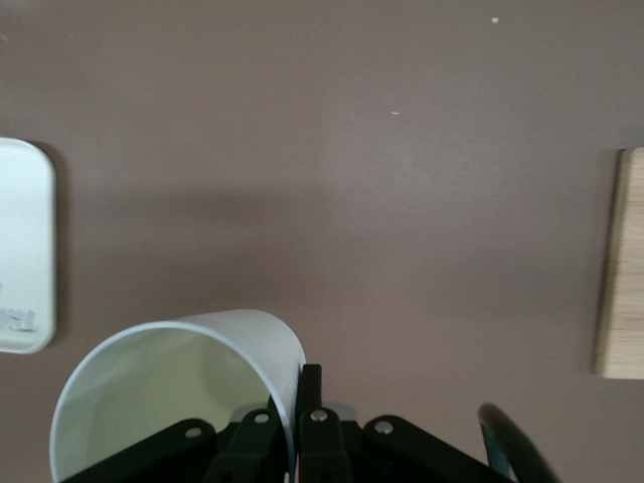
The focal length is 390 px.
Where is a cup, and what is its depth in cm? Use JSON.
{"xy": [157, 374], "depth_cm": 16.8}
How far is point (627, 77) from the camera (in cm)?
37.2
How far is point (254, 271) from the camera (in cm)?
40.2
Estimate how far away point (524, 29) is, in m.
0.366
